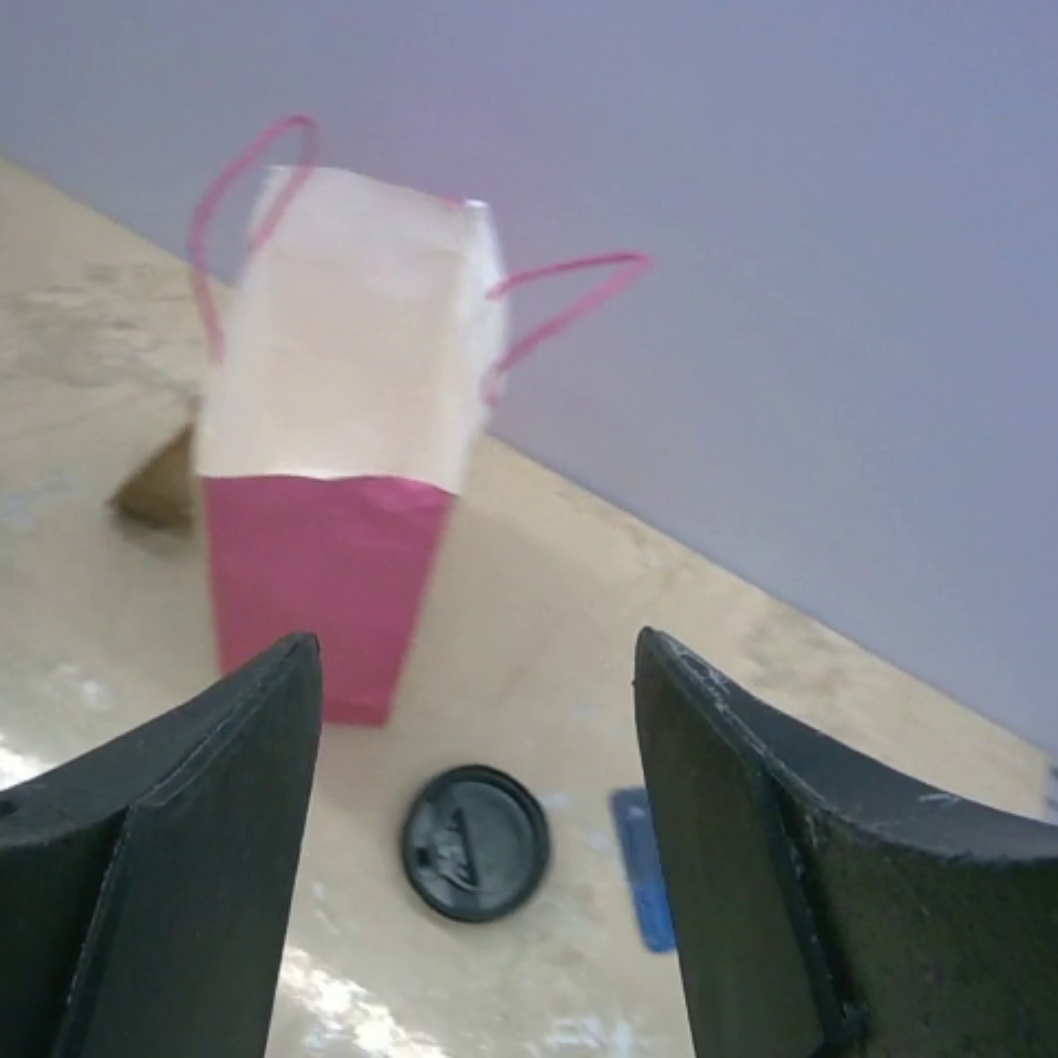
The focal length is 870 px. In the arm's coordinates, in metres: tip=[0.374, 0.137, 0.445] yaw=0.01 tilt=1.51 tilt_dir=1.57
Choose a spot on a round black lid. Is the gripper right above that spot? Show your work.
Round black lid: at (474, 827)
Spot straight below the gripper: (338, 1011)
Offset right in the picture ≈ 0.072 m
Offset up in the picture ≈ 0.102 m
Picture right, in the arm's axes = (cos(yaw), sin(yaw)) = (cos(0.01), sin(0.01)) = (1.000, 0.010)
Picture up, in the arm's axes = (-sin(yaw), cos(yaw)) = (-0.010, 1.000)
Move = offset right × picture right + offset up × picture up = 0.072 × (1.000, 0.010) + 0.102 × (-0.010, 1.000) = (0.071, 0.103) m
Target = tip + move = (0.374, 0.137) + (0.071, 0.103) = (0.445, 0.240) m
Length of the move = √(0.071² + 0.103²) = 0.125 m
Lined up (within 0.02 m)? 0.125 ≥ 0.02, so no
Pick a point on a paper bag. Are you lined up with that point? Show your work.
Paper bag: at (327, 508)
Spot straight below the gripper: (338, 1011)
Offset right in the picture ≈ -0.035 m
Offset up in the picture ≈ 0.159 m
Picture right, in the arm's axes = (cos(yaw), sin(yaw)) = (cos(0.01), sin(0.01)) = (1.000, 0.010)
Picture up, in the arm's axes = (-sin(yaw), cos(yaw)) = (-0.010, 1.000)
Move = offset right × picture right + offset up × picture up = -0.035 × (1.000, 0.010) + 0.159 × (-0.010, 1.000) = (-0.037, 0.159) m
Target = tip + move = (0.374, 0.137) + (-0.037, 0.159) = (0.337, 0.296) m
Length of the move = √((-0.037)² + 0.159²) = 0.163 m
Lined up (within 0.02 m)? 0.163 ≥ 0.02, so no
